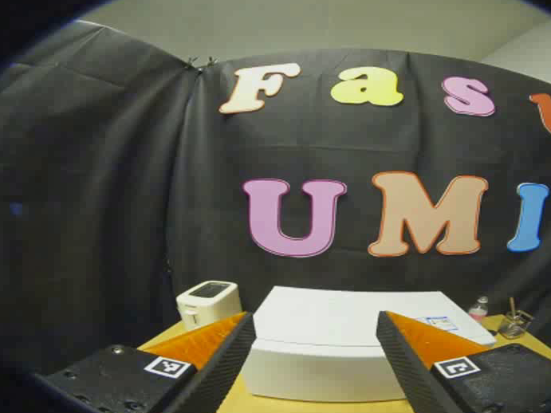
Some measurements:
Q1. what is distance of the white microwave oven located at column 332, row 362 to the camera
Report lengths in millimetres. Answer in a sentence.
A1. Looking through the camera, the white microwave oven located at column 332, row 362 is about 295 millimetres away.

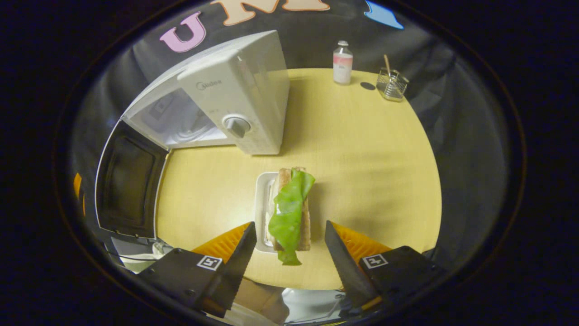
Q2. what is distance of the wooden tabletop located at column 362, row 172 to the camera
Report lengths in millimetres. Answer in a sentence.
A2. Looking through the camera, the wooden tabletop located at column 362, row 172 is about 274 millimetres away.

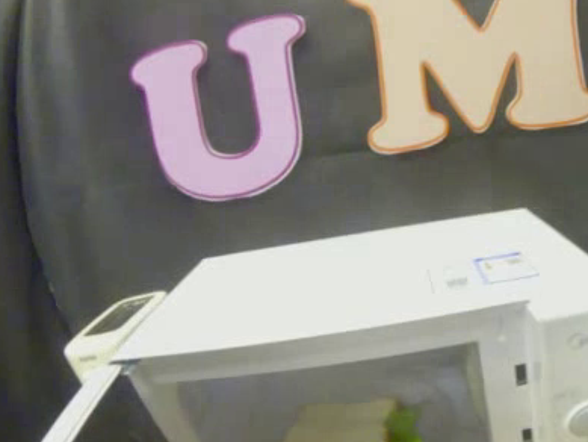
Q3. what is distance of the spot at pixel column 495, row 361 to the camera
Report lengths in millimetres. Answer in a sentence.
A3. Looking through the camera, the spot at pixel column 495, row 361 is about 327 millimetres away.

